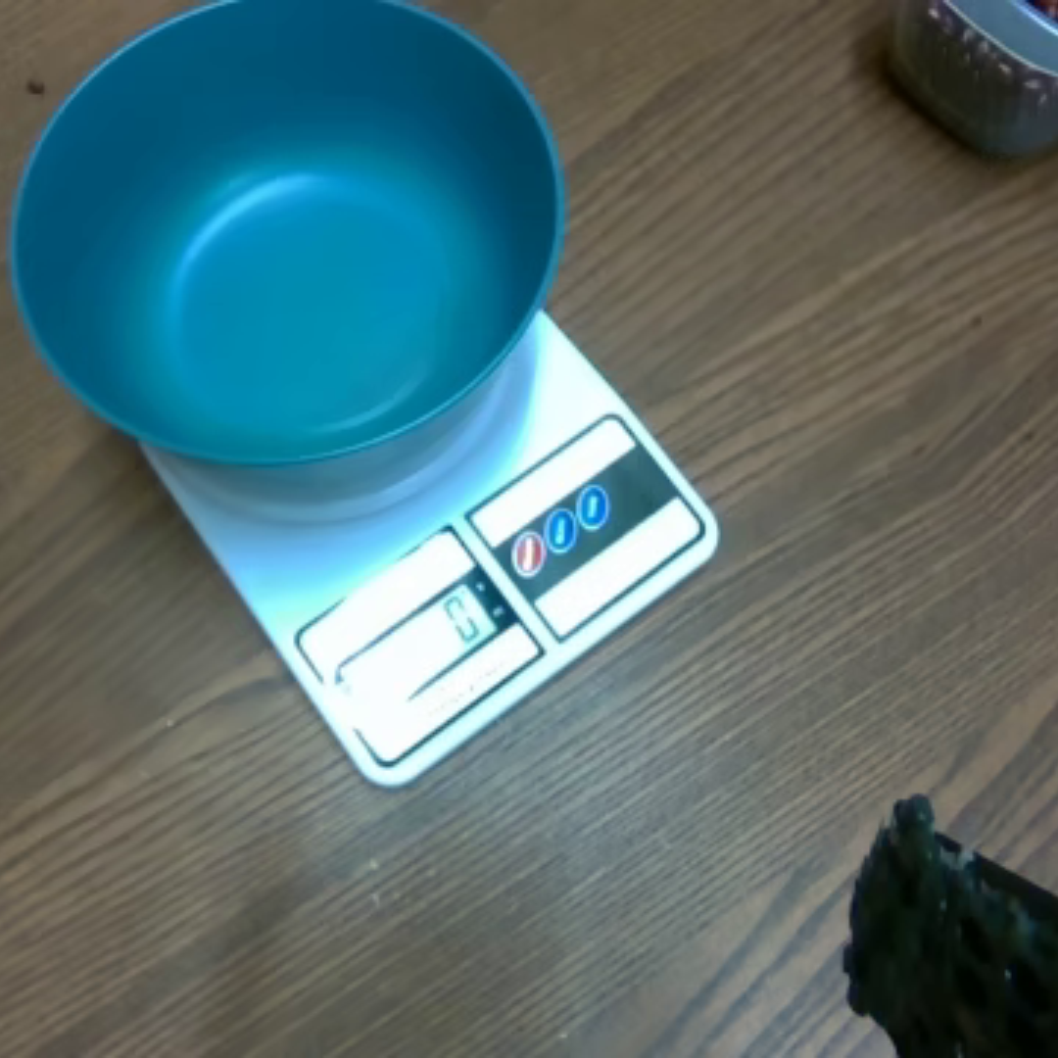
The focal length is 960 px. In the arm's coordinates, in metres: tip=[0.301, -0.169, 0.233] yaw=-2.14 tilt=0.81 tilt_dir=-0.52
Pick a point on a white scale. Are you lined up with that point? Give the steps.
White scale: pixel (439, 574)
Going straight down, the gripper lands at: (451, 876)
Error right in the picture ≈ -0.003 m
Error up in the picture ≈ 0.099 m
Picture right, in the arm's axes = (cos(yaw), sin(yaw)) = (cos(-2.14), sin(-2.14)) = (-0.539, -0.842)
Picture up, in the arm's axes = (-sin(yaw), cos(yaw)) = (0.842, -0.539)
Move = error right · picture right + error up · picture up = -0.003 · (-0.539, -0.842) + 0.099 · (0.842, -0.539) = (0.085, -0.051) m
Goal = tip + move = (0.301, -0.169) + (0.085, -0.051) = (0.386, -0.220) m
Length of the move = √(0.085² + (-0.051)²) = 0.099 m
Lined up (within 0.02 m)? 0.099 ≥ 0.02, so no
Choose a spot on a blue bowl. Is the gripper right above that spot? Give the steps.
Blue bowl: pixel (289, 207)
Going straight down, the gripper lands at: (451, 876)
Error right in the picture ≈ -0.059 m
Error up in the picture ≈ 0.234 m
Picture right, in the arm's axes = (cos(yaw), sin(yaw)) = (cos(-2.14), sin(-2.14)) = (-0.539, -0.842)
Picture up, in the arm's axes = (-sin(yaw), cos(yaw)) = (0.842, -0.539)
Move = error right · picture right + error up · picture up = -0.059 · (-0.539, -0.842) + 0.234 · (0.842, -0.539) = (0.229, -0.076) m
Goal = tip + move = (0.301, -0.169) + (0.229, -0.076) = (0.530, -0.245) m
Length of the move = √(0.229² + (-0.076)²) = 0.241 m
Lined up (within 0.02 m)? 0.241 ≥ 0.02, so no
